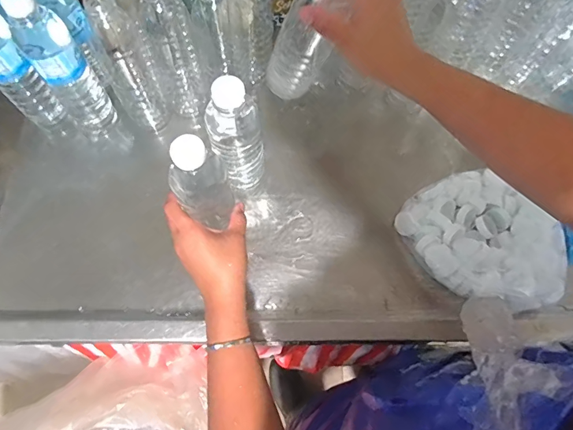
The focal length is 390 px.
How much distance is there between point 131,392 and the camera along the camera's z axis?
75.6 cm

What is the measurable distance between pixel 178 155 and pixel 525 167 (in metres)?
0.303

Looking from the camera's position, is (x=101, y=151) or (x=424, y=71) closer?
(x=424, y=71)

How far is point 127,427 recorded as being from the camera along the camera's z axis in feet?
2.671

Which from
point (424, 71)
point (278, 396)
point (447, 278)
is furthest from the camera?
point (278, 396)

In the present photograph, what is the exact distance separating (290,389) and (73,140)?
3.128 feet

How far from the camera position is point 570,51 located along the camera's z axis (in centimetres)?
58.7

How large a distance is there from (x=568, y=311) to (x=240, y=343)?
41.1 cm

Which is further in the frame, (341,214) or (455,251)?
(341,214)

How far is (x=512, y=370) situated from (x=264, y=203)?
0.367 m

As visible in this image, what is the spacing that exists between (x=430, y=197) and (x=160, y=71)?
414mm

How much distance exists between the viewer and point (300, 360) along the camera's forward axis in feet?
2.559

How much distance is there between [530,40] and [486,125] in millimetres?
322

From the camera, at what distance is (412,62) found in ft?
1.226

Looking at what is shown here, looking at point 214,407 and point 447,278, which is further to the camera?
point 447,278

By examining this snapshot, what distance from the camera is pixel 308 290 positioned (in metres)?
0.508

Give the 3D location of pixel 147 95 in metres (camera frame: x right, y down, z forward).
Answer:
(-0.205, -0.176, 0.563)

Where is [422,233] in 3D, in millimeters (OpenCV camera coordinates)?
(174, 23, 514)

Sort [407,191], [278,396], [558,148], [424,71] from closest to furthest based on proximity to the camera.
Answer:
1. [558,148]
2. [424,71]
3. [407,191]
4. [278,396]

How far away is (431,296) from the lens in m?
0.520

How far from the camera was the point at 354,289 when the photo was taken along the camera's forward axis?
510 mm

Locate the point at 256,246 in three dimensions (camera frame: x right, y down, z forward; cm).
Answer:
(-4.1, 4.2, 52.5)

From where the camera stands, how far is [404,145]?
0.657m
